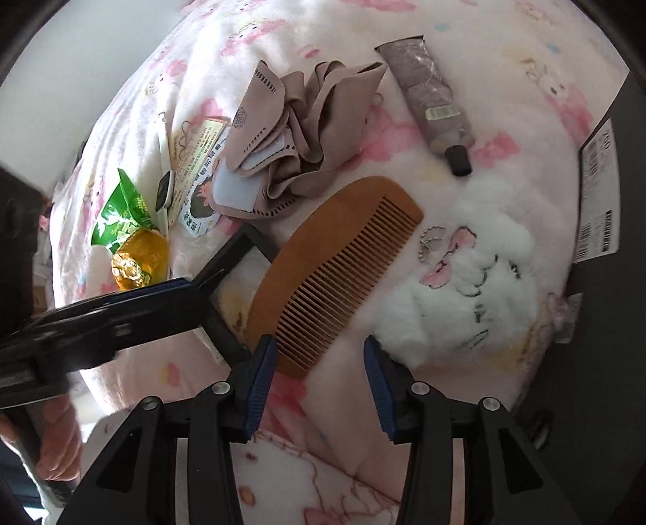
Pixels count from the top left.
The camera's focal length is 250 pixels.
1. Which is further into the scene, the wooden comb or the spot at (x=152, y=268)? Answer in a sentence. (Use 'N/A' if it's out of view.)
Depth comparison of the wooden comb and the spot at (x=152, y=268): the farther is the spot at (x=152, y=268).
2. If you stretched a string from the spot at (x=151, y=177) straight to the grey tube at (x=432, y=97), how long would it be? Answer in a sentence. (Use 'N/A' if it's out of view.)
The distance of the spot at (x=151, y=177) from the grey tube at (x=432, y=97) is about 256 millimetres.
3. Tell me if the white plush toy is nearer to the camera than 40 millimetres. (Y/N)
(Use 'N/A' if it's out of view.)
N
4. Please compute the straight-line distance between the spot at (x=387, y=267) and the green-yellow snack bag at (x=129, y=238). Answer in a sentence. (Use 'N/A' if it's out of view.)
Measured in 3D, the distance from the spot at (x=387, y=267) to the green-yellow snack bag at (x=129, y=238) is 206 millimetres.
